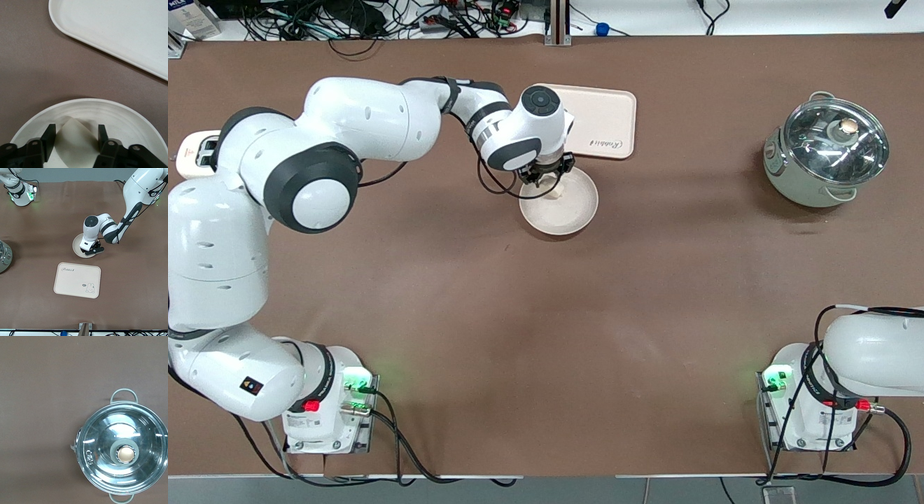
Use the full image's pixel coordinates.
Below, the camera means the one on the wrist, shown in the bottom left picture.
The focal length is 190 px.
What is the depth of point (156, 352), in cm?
57.4
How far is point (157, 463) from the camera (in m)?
0.521
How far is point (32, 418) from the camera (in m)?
0.609
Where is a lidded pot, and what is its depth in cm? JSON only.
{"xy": [124, 453], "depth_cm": 43.6}
